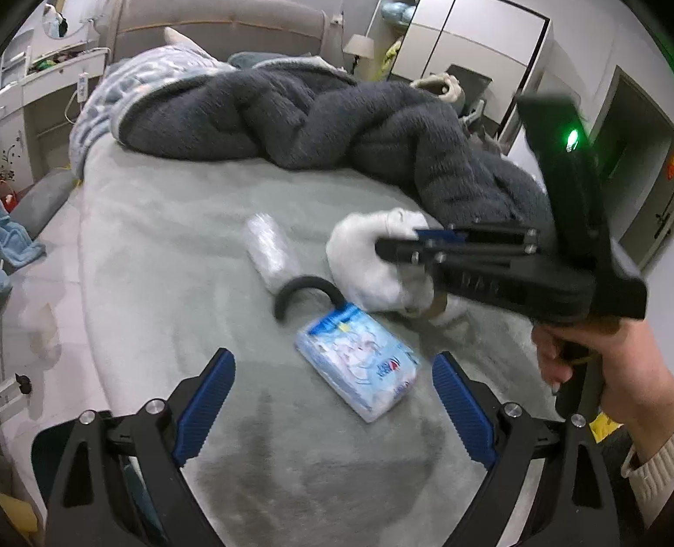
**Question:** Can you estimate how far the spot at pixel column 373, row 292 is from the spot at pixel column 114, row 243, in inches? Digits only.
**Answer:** 9.7

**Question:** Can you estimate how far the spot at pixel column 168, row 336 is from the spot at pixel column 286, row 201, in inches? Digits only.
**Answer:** 7.7

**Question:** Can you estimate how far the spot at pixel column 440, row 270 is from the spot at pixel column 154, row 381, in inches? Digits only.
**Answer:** 7.1

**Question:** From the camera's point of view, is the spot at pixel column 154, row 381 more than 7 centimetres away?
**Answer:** Yes.

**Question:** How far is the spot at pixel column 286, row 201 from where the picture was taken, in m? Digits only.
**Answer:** 0.292

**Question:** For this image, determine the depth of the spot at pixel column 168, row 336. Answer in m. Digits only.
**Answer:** 0.153

